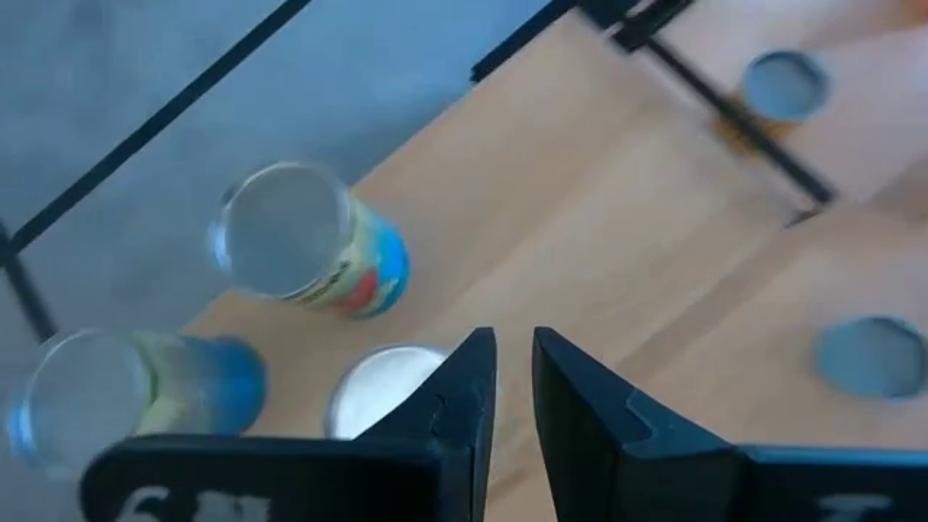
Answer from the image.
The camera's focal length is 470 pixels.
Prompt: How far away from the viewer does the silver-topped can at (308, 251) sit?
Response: roughly 210 millimetres

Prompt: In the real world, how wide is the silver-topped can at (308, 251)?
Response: roughly 61 millimetres

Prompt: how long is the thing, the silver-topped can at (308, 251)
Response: roughly 103 millimetres

